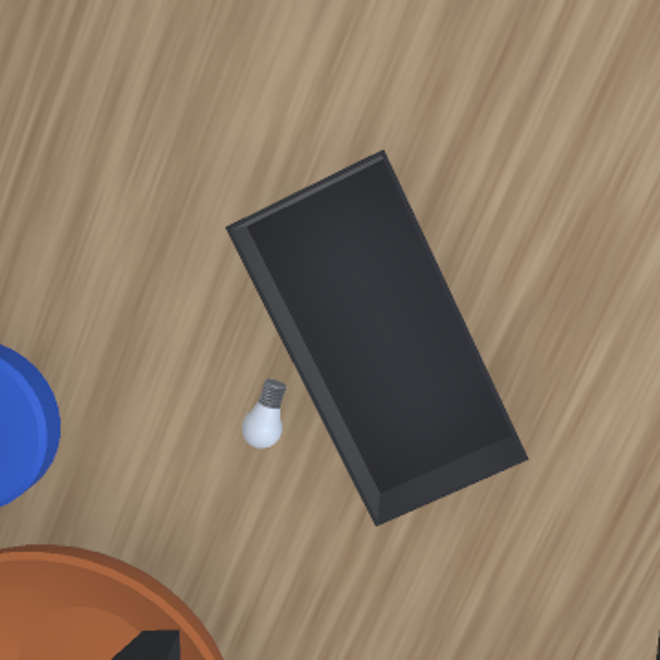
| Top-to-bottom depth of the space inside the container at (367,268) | 3.7 cm |
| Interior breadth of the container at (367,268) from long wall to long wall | 7.7 cm |
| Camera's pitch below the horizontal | 79 degrees |
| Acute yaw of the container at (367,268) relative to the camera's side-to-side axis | 64 degrees |
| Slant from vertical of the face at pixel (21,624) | 64 degrees |
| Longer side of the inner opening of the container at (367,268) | 15.6 cm |
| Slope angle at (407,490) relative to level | 89 degrees |
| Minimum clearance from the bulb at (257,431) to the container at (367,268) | 1.5 cm |
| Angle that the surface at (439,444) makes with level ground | 0 degrees |
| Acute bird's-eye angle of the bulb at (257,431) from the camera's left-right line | 73 degrees |
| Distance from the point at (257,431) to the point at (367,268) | 9.9 cm |
